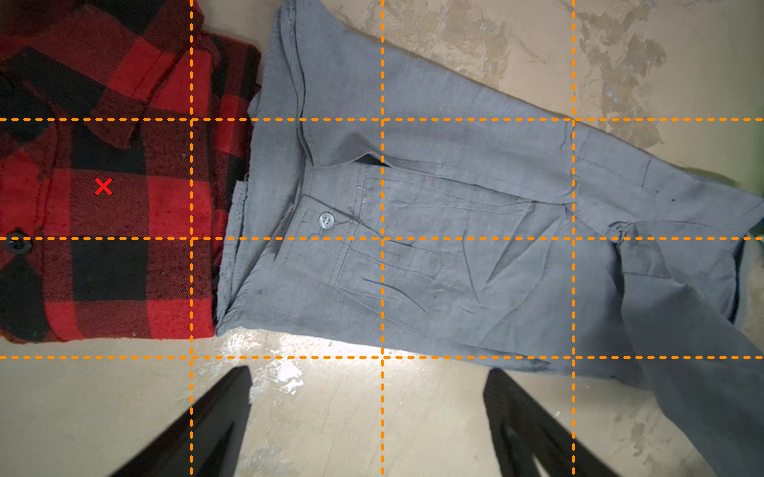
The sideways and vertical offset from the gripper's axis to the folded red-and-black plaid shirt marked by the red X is 16cm to the left and 4cm up.
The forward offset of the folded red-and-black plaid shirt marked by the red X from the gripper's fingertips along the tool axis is 10cm.
